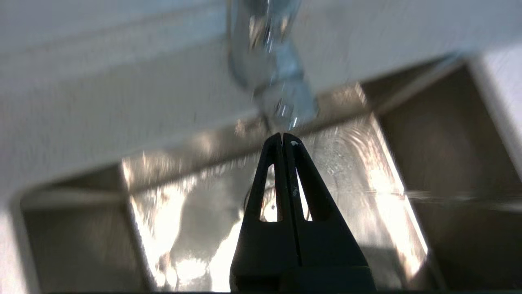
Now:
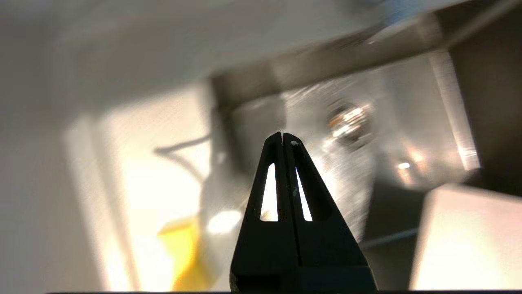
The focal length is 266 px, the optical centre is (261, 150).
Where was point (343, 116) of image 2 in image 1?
[263, 204]
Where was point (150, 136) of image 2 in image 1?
out of view
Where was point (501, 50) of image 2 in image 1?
[431, 129]
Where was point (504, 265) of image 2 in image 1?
out of view
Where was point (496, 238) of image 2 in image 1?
out of view
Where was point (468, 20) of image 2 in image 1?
[390, 92]
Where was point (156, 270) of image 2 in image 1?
out of view
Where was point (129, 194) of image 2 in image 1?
out of view
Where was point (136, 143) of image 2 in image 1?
out of view
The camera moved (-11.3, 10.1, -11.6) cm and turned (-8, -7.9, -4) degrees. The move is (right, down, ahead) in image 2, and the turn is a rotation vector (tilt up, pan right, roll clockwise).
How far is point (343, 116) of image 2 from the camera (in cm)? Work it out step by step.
In image 1: (263, 204)
Lens distortion: small
Corrected for the turn = (263, 204) rotated by (8, 7.9, 4) degrees = (297, 168)
Parallax in y = 168 − 116 = 52 px
Pixels from centre = 168 − 150 = 18 px
Depth = (focal length × move down − pixels from centre × move ahead) ÷ parallax = (266 × 10.1 − 18 × (-11.6)) ÷ 52 = (2686.6 − (-208.8)) ÷ 52 = 2895.4 ÷ 52 = 55.7 cm
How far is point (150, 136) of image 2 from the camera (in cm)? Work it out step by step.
In image 1: out of view, so can't triangulate
Depth by eye ≈ 39.2 cm
